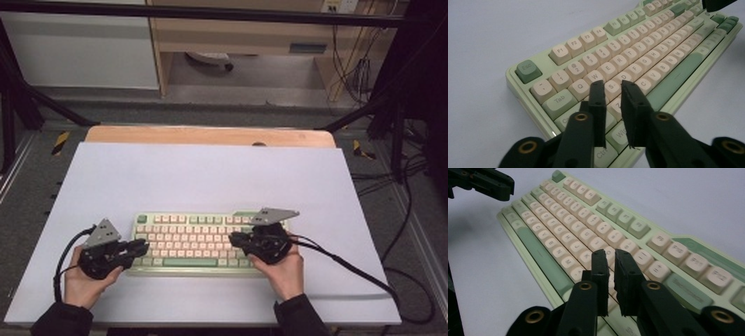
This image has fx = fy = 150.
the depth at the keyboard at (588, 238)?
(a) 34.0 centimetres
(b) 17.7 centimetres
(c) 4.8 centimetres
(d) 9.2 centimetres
b
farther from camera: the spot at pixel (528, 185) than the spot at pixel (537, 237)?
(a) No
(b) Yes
b
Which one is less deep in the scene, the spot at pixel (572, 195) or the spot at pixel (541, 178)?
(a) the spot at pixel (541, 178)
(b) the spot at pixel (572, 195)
b
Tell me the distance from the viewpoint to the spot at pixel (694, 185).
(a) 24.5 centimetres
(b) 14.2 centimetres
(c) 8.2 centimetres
a
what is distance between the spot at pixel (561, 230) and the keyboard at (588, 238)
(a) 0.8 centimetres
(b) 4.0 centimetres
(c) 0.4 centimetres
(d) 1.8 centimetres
b
